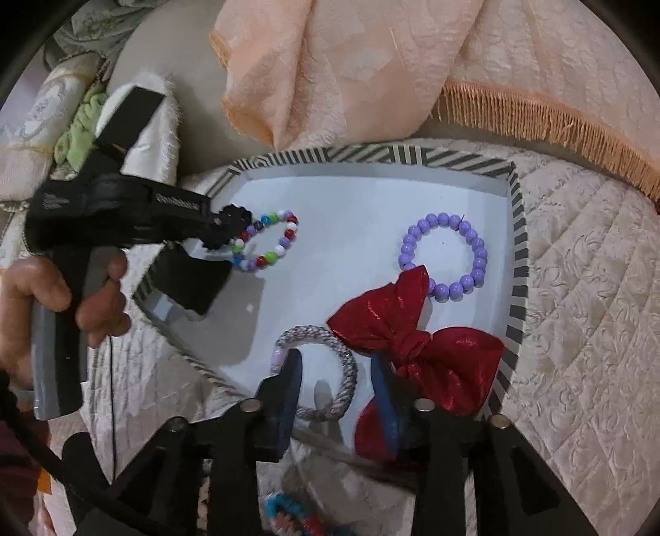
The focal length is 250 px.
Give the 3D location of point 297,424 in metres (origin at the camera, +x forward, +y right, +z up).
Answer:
(0.139, -0.021, -0.079)

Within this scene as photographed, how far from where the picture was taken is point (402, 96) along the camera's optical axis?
0.205 meters

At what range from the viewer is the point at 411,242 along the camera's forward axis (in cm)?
17.4

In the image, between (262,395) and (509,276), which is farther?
(509,276)

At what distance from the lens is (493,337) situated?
0.096 m

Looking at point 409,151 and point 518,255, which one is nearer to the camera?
point 518,255

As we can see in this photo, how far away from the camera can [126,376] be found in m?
0.214

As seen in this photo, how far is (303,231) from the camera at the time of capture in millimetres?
222

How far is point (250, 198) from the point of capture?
290 millimetres

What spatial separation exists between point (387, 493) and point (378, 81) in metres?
0.353

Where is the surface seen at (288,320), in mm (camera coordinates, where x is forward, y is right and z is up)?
(178, -30, -19)

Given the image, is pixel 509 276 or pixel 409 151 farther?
pixel 409 151

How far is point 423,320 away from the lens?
0.146 meters

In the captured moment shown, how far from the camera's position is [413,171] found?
204 mm

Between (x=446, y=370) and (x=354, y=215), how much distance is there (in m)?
0.152

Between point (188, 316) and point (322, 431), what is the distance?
16.9 cm

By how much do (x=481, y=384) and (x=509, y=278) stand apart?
0.242 ft

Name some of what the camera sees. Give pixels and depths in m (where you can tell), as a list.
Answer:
- multicolour bead bracelet (268,241)
- purple bead bracelet (444,256)
- red bow (417,337): 0.122 m
- grey braided bracelet (349,371)
- black cloth (190,284): 0.205 m
